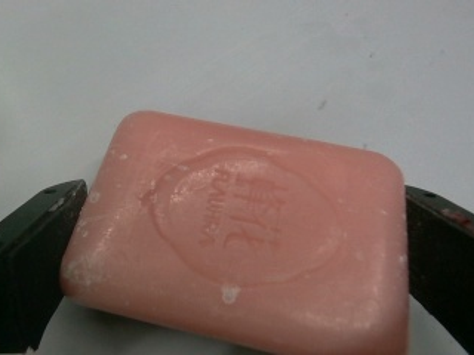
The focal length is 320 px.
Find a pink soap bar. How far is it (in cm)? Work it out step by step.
Pixel: (237, 246)
Edge pixels: (83, 208), (406, 267)
Apparent span = sqrt((406 - 83)**2 + (267 - 208)**2) = 328 px
Real span ~ 6.9 cm
Depth = focal length * real span / apparent span = 320 * 6.9 / 328 = 6.7 cm
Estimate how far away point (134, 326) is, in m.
0.088
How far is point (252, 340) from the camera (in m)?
0.060
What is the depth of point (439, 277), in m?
0.070
